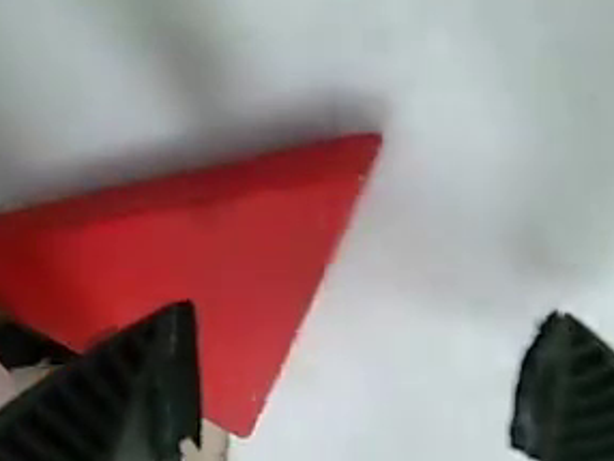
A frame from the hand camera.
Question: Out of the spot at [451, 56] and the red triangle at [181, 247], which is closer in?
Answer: The spot at [451, 56].

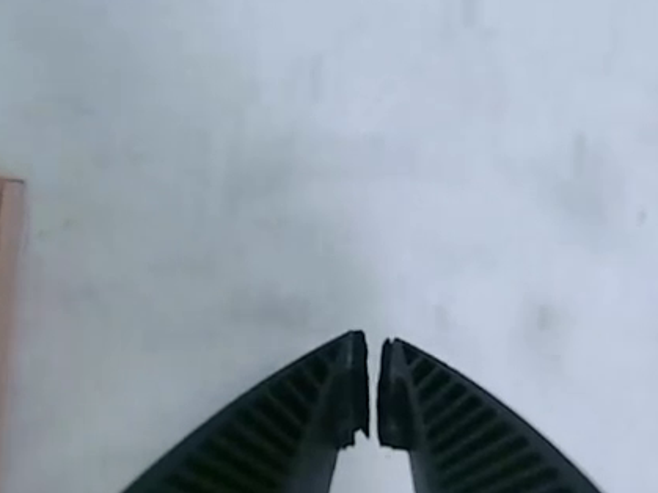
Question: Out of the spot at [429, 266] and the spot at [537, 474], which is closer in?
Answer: The spot at [537, 474].

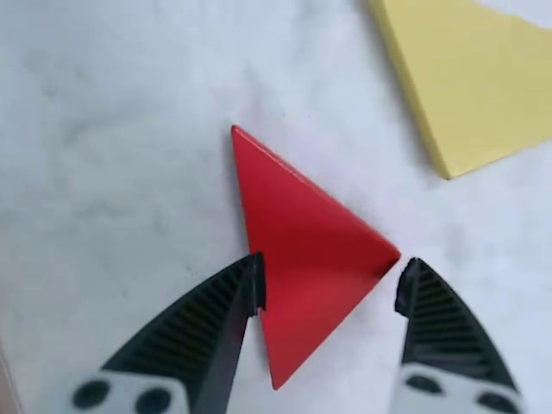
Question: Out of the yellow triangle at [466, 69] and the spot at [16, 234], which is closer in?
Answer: The yellow triangle at [466, 69].

